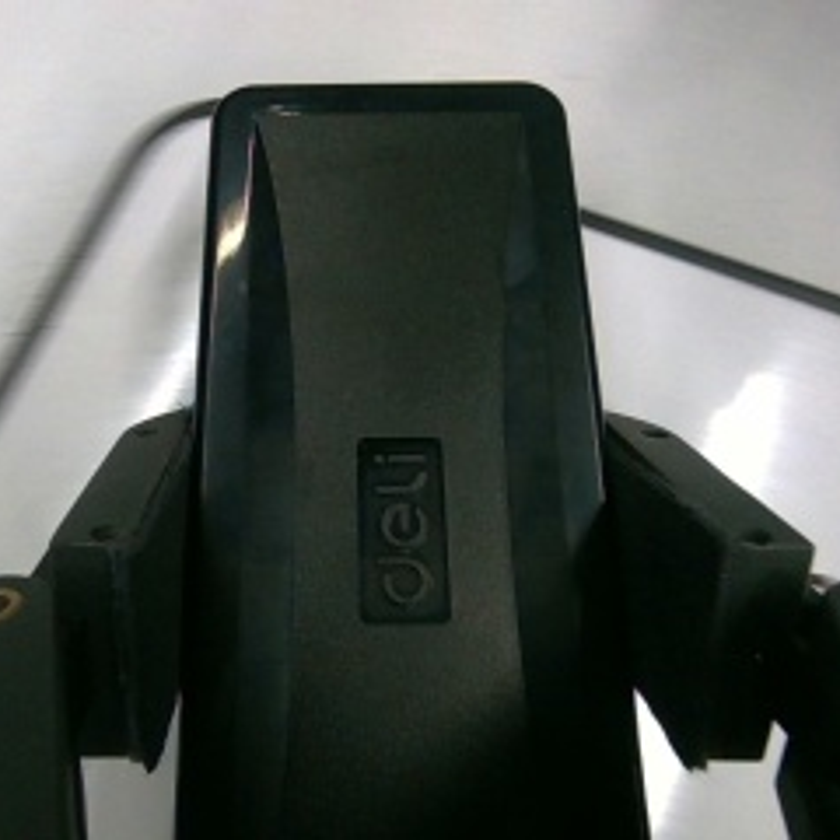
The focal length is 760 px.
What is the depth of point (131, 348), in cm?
13.1
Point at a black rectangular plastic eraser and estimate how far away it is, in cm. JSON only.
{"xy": [397, 474], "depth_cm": 8.1}
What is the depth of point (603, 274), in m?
0.131
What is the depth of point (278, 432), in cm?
8.3
